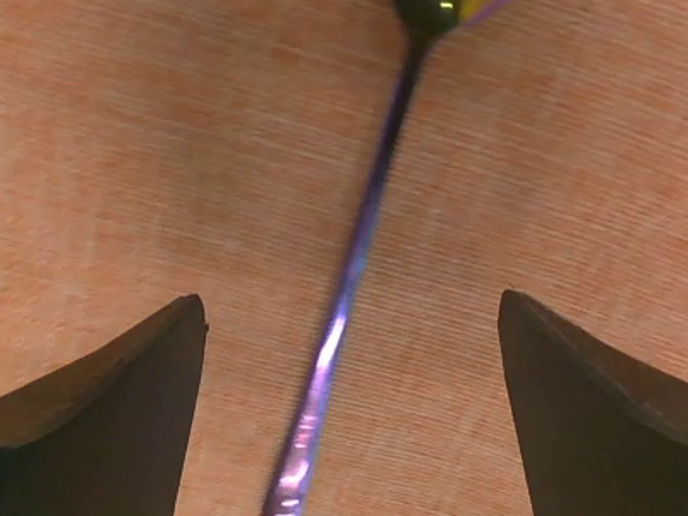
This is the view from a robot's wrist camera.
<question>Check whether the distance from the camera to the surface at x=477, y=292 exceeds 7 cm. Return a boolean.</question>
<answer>true</answer>
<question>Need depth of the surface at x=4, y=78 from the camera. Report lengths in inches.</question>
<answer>5.9 in</answer>
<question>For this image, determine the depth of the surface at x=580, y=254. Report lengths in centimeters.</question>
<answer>16.5 cm</answer>
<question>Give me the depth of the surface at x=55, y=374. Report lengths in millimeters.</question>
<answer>99 mm</answer>
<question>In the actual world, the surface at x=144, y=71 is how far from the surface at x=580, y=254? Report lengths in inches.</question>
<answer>4.4 in</answer>
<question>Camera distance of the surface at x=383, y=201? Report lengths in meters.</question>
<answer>0.161 m</answer>
